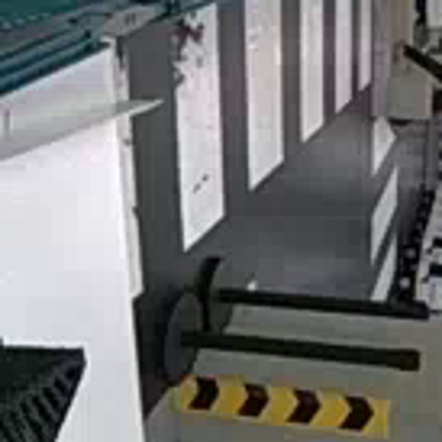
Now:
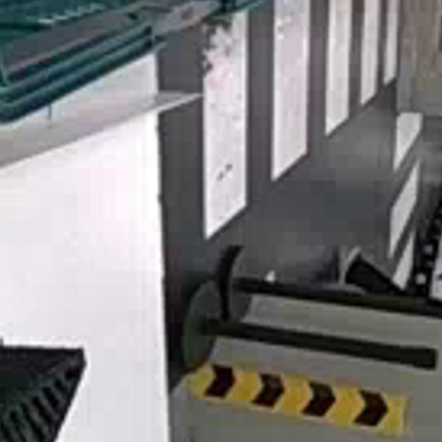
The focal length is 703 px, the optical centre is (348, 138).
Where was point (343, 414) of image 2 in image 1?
[329, 420]
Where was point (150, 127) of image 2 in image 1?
[113, 137]
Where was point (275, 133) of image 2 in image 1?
[251, 143]
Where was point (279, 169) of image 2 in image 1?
[255, 178]
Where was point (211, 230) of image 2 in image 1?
[189, 242]
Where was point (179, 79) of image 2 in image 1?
[149, 90]
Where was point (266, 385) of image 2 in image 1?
[250, 395]
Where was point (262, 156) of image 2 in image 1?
[239, 166]
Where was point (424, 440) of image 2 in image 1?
out of view
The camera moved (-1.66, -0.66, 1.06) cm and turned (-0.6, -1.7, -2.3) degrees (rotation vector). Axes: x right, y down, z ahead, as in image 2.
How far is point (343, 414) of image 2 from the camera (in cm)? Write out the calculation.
Same point in image 1: (329, 420)
Lens distortion: small
Without the rotation = (329, 420) rotated by (0.6, 1.7, 2.3) degrees = (339, 411)
Disparity in x = 339 - 343 = -4 px, too small to triangulate
Estimated depth ~ 244.2 cm
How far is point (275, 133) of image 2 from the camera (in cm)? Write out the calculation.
Same point in image 1: (251, 143)
Lens distortion: small
Without the rotation = (251, 143) rotated by (0.6, 1.7, 2.3) degrees = (272, 132)
Disparity in x = 272 - 275 = -3 px, too small to triangulate
Estimated depth ~ 328.5 cm
